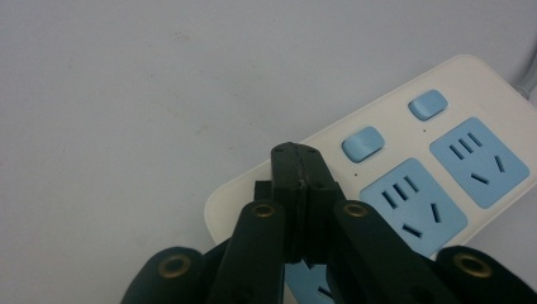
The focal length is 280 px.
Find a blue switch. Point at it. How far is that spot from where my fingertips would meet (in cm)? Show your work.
Where the fingertips would meet: pixel (289, 167), depth ~ 11.2 cm
Blue switch: pixel (364, 142), depth ~ 12.0 cm
Ahead = object depth - fingertip depth = 12.0 - 11.2 = 0.8 cm
Right of the fingertips ~ 3.3 cm
Down from the fingertips ~ -1.1 cm
Distance = sqrt(ahead**2 + right**2 + down**2) = sqrt(0.8**2 + 3.3**2 + (-1.1)**2) = 3.6 cm
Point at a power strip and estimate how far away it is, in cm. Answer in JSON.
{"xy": [407, 171], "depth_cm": 11.7}
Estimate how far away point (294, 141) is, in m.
0.153
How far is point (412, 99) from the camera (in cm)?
13.3
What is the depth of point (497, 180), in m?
0.119
